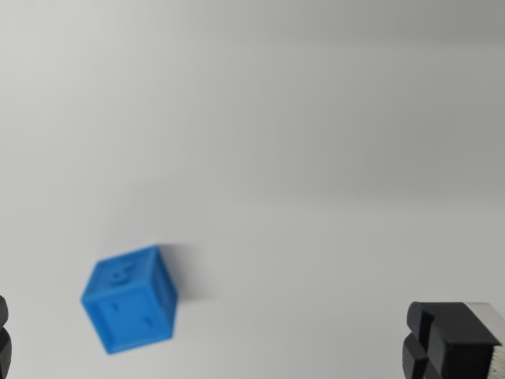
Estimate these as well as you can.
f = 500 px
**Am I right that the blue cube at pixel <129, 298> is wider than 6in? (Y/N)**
N

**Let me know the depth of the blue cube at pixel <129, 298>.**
About 36.9cm from the camera.

